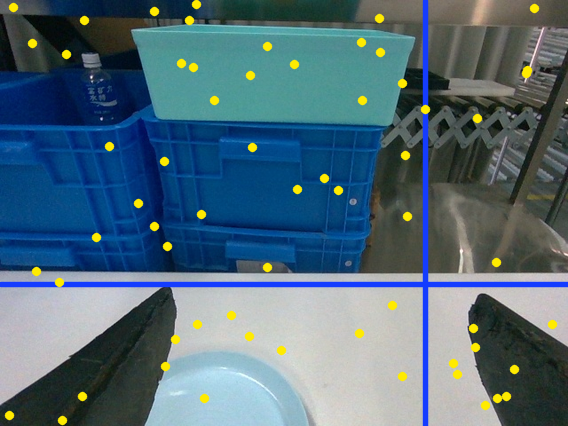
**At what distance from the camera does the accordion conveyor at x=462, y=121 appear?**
Looks like 131.6cm.

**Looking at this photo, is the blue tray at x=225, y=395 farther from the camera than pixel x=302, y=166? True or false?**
False.

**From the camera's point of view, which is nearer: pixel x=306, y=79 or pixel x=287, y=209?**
Going with pixel x=306, y=79.

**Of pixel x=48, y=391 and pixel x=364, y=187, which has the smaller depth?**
The closer one is pixel x=48, y=391.

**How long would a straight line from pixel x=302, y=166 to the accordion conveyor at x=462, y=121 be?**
Straight line: 109.3cm.

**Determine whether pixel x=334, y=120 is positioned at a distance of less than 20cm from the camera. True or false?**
False.

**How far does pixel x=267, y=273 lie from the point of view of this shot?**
Pixel x=267, y=273 sits about 51.8cm away.

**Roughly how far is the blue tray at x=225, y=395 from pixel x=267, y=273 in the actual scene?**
My estimate is 19.8cm.

